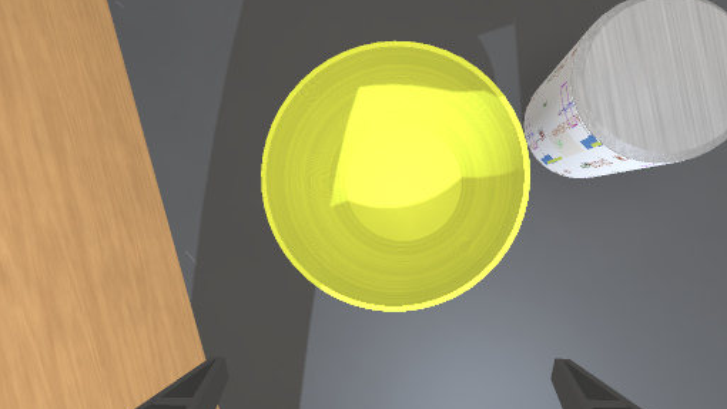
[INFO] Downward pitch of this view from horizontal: 79°
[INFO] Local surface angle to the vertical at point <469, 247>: 21°
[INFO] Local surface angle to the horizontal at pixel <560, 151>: 90°
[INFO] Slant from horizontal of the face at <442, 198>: 0°
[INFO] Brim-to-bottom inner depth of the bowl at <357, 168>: 7.5cm
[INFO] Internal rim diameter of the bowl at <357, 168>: 13.9cm
